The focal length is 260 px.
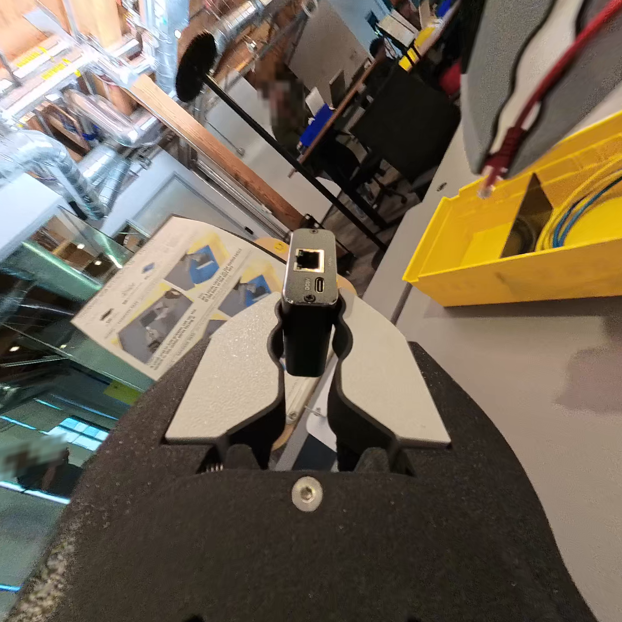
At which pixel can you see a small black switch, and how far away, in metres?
[310,337], 0.115 metres

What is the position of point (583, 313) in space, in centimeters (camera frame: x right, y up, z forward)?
(32.7, -0.3, 31.2)

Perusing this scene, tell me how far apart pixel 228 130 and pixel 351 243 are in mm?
3527

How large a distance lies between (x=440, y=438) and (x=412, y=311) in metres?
0.53

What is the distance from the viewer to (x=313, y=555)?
0.04m

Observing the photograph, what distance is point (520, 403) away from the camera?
1.015ft

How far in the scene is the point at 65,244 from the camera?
140.46 inches

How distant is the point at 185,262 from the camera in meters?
0.48

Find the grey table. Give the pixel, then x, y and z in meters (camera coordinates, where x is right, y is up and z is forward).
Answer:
(504, 370), at (0.256, -0.078, 0.344)

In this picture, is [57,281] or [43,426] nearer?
[57,281]

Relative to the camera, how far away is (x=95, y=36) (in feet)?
7.09

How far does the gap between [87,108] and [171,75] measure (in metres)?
0.94

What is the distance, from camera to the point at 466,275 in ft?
1.24

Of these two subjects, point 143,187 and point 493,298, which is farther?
point 143,187

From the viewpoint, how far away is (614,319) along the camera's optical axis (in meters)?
0.29

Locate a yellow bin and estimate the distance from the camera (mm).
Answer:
(504, 279), 349 mm

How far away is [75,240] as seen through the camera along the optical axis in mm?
2987

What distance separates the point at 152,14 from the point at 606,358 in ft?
11.06

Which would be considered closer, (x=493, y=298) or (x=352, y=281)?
(x=493, y=298)

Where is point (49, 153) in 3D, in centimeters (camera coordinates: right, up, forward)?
(-204.8, 123.2, 204.3)
